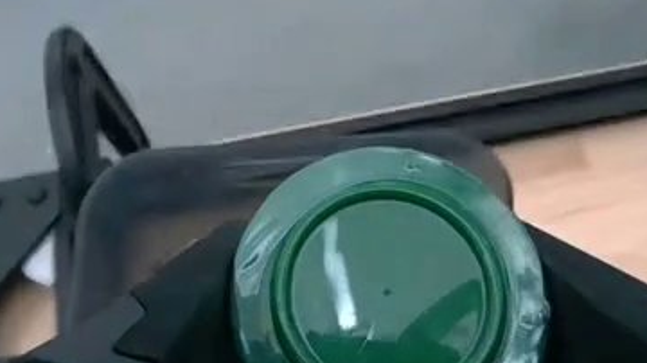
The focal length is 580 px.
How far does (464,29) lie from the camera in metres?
1.284

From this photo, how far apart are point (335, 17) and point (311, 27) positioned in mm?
60

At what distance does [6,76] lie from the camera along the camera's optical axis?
127.4cm

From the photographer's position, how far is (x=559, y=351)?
0.080 metres

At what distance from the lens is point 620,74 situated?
0.266m

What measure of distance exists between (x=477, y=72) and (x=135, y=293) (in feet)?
4.098

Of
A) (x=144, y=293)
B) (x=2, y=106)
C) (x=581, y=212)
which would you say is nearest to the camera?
(x=144, y=293)

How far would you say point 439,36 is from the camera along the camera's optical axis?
1279 millimetres

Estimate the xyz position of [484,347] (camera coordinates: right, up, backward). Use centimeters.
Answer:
(2.0, -2.1, -7.5)

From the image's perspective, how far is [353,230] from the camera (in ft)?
0.267

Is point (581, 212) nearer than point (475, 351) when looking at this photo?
No

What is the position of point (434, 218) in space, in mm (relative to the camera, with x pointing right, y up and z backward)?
(15, -5, -82)

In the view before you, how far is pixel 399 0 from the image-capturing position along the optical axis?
4.310 ft

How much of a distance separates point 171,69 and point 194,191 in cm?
114.9

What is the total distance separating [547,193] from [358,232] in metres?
0.210

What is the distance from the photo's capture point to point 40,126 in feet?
4.031

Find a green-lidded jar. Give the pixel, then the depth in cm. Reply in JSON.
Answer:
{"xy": [385, 299], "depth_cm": 7.8}

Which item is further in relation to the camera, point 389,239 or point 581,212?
point 581,212
